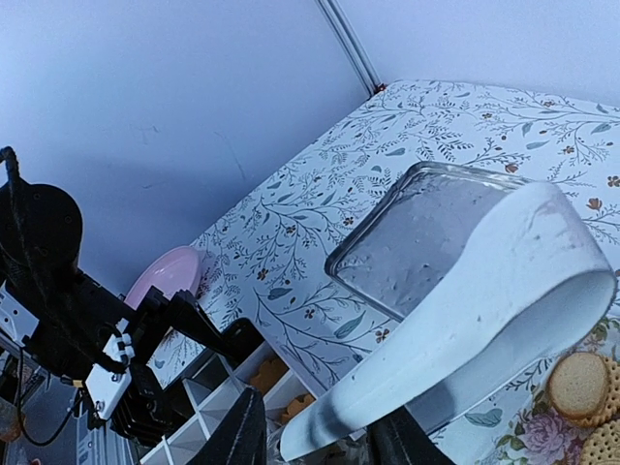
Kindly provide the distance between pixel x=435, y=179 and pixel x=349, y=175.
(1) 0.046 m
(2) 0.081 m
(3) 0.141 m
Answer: 3
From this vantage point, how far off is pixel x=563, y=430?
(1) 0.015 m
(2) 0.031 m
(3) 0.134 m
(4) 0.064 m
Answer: 3
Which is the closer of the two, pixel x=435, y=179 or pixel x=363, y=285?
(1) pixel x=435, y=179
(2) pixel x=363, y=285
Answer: 2
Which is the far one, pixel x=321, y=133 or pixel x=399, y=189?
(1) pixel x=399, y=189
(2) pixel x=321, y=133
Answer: 2
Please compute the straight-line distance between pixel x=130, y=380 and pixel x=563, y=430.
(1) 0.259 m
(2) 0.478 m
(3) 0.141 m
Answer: 1
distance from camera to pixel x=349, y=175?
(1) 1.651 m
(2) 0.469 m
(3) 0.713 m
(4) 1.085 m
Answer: 2
